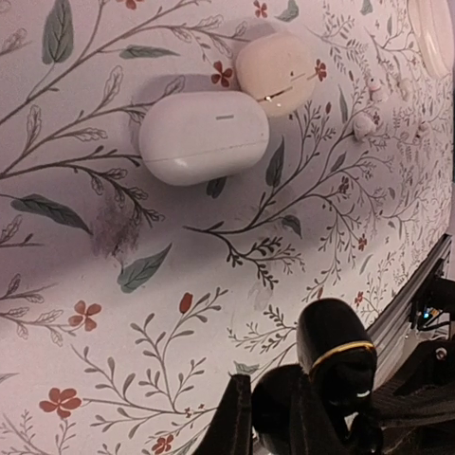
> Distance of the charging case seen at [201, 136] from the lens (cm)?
The depth is 12.4 cm.
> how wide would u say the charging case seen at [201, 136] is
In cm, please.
I'd say 3.8 cm.
